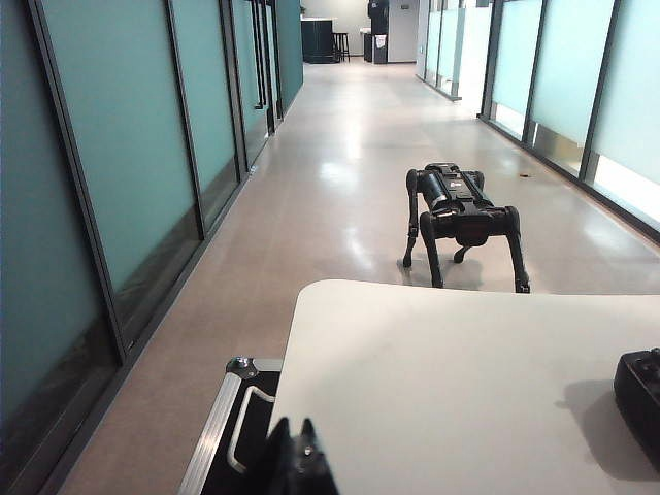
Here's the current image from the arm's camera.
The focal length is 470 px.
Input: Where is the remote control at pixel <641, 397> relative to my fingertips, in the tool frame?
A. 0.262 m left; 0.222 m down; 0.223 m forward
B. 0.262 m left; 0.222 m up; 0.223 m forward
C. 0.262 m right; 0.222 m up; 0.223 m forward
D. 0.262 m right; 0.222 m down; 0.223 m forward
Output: D
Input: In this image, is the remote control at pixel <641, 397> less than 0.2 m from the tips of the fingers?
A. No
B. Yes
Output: A
